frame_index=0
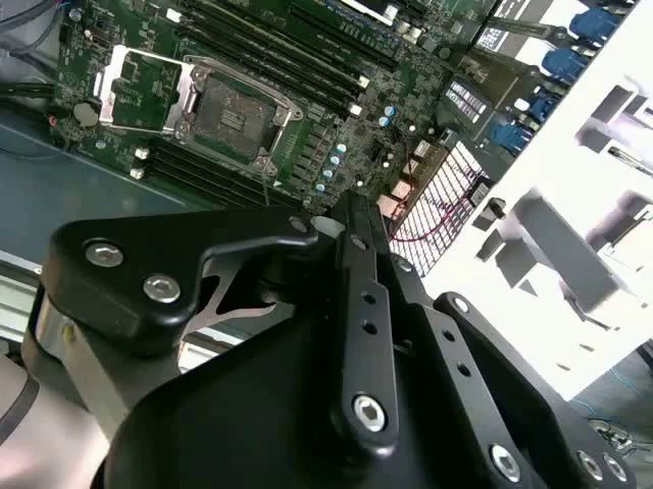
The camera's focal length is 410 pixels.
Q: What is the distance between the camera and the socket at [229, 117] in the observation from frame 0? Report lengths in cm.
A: 33.6 centimetres.
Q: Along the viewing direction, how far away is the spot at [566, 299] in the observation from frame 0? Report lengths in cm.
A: 44.2 centimetres.
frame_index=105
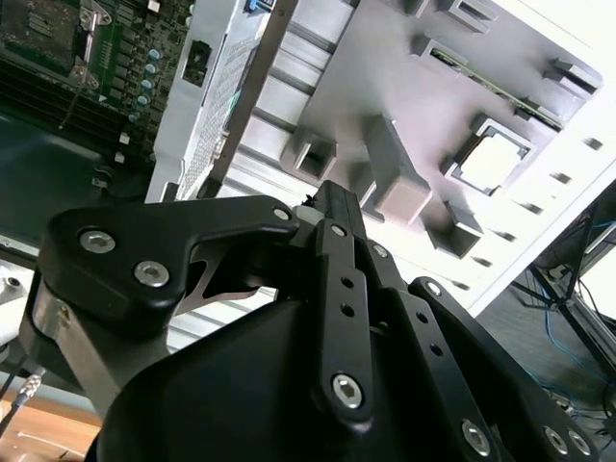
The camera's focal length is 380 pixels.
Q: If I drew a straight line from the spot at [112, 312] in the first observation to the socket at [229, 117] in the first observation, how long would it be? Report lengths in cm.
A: 29.6 centimetres.
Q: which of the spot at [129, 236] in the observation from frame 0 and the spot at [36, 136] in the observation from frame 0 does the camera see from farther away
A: The spot at [36, 136] in the observation from frame 0.
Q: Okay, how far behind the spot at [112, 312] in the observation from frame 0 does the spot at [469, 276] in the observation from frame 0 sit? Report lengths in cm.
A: 37.3 centimetres.
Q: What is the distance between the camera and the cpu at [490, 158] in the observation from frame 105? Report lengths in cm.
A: 34.9 centimetres.
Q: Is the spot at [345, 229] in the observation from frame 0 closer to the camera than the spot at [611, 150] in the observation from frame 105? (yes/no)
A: Yes.
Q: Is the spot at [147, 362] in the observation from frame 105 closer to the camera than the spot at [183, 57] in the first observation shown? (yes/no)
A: Yes.
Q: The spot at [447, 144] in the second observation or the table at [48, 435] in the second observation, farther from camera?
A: The table at [48, 435] in the second observation.
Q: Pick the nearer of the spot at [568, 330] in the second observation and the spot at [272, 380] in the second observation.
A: The spot at [272, 380] in the second observation.
